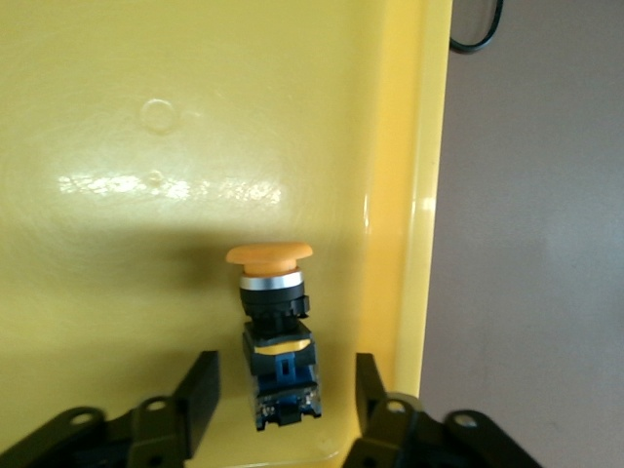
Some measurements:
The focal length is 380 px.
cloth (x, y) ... not in this picture
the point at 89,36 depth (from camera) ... 16.6 centimetres
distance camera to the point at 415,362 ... 18.8 centimetres
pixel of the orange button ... 275,331
